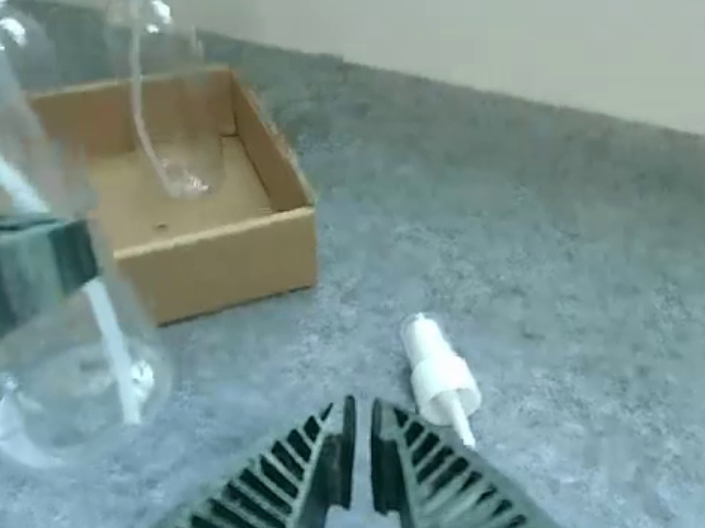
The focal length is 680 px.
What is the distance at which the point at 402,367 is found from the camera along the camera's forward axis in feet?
0.90

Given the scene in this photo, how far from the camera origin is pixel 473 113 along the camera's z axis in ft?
1.40

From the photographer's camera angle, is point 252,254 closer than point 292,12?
Yes

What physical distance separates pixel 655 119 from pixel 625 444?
252 millimetres

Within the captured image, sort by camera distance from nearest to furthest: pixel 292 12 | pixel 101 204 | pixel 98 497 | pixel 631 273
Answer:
pixel 98 497 < pixel 631 273 < pixel 101 204 < pixel 292 12

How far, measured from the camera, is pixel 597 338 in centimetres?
28.1

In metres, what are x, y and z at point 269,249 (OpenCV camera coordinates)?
(-0.034, -0.006, 0.284)

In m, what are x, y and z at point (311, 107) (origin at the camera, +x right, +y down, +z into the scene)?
(-0.025, -0.099, 0.438)

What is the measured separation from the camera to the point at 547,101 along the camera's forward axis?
0.44 m

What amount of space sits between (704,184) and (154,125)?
0.953ft

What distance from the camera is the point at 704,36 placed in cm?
37.7

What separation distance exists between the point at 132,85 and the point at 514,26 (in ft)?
0.77

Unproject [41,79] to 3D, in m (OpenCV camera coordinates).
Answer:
(-0.145, -0.086, 0.336)

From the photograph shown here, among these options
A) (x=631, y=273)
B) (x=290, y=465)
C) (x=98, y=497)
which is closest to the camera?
(x=290, y=465)

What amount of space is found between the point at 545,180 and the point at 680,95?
110 mm

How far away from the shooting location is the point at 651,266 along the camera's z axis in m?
0.31

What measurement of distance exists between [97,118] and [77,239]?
11.22 inches

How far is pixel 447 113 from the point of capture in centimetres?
42.9

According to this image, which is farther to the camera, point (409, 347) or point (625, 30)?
point (625, 30)

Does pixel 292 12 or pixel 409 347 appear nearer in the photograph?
pixel 409 347

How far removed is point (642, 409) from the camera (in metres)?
0.25

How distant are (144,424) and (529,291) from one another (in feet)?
0.56

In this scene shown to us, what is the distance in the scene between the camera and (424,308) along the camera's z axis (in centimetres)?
29.8
